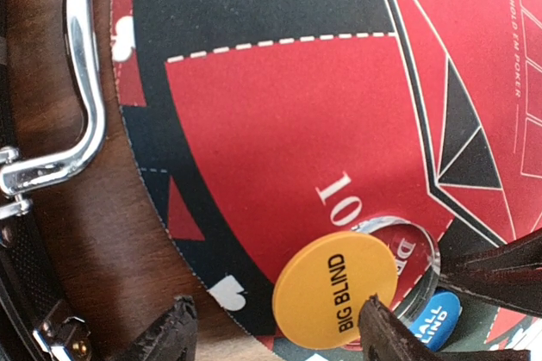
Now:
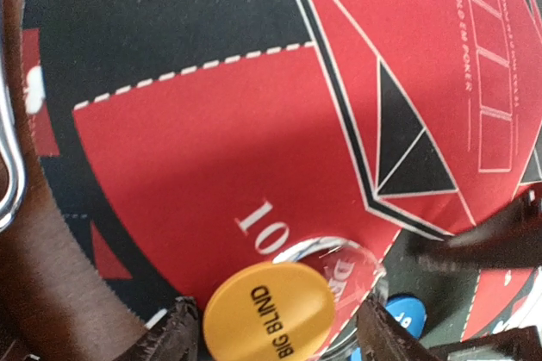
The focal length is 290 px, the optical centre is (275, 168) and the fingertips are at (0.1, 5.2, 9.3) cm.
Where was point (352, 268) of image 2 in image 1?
[413, 248]
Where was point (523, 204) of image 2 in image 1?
out of view
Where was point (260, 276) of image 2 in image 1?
[338, 245]
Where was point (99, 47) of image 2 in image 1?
[198, 7]
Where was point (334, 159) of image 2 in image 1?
[406, 144]
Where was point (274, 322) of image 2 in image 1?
[342, 293]
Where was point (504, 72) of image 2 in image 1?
out of view
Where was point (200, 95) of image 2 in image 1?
[295, 65]
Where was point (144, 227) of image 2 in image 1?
[226, 187]
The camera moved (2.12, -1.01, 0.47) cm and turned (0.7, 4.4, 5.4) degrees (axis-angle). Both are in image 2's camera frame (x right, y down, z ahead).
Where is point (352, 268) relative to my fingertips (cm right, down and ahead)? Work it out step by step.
Same point in image 1: (413, 248)
Lens distortion: too large to triangulate
Depth ≈ 10.8 cm
Right of the camera ≈ 3.1 cm
Down from the camera ≈ 4.0 cm
From the fingertips = (right, down, depth) − fingertips = (3.1, 4.0, 10.8) − (0.1, 5.2, 9.3) = (3.0, -1.2, 1.5) cm
Would closing now pinch that exact spot? no
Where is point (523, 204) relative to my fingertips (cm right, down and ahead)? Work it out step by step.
Same point in image 1: out of view, so can't triangulate
Depth ≈ 10.6 cm
Right of the camera ≈ 12.2 cm
Down from the camera ≈ 1.8 cm
From the fingertips = (right, down, depth) − fingertips = (12.2, 1.8, 10.6) − (0.1, 5.2, 9.3) = (12.1, -3.4, 1.3) cm
Would closing now pinch that exact spot? no
